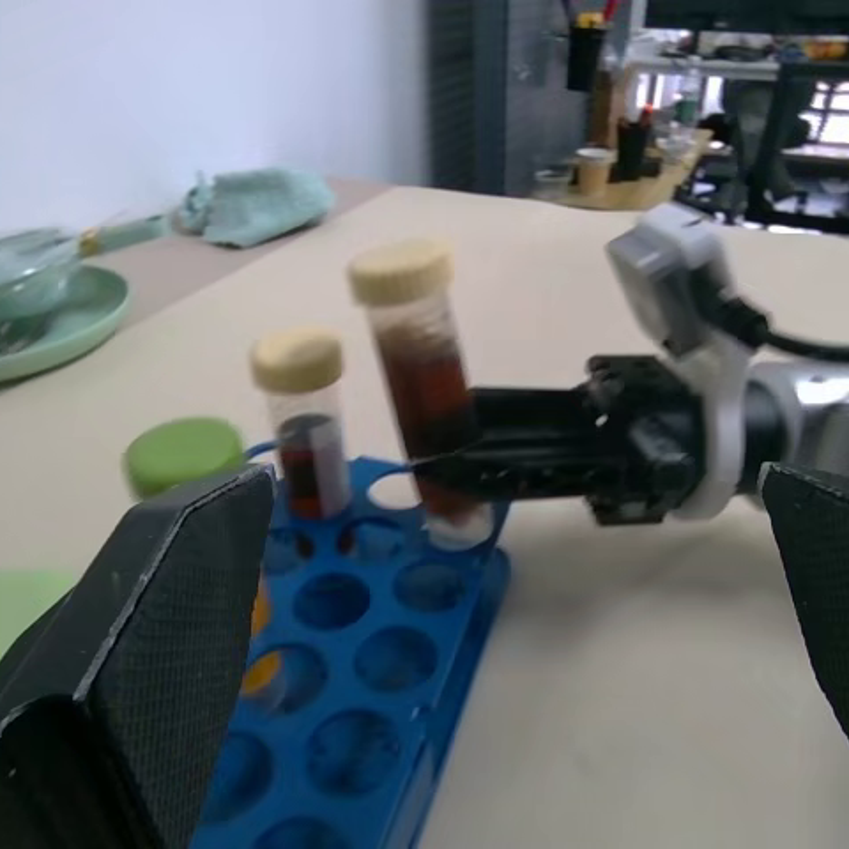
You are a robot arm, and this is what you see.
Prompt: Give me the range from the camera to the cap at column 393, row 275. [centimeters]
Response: around 21.0 centimeters

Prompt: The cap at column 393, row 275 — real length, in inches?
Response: around 1.2 inches

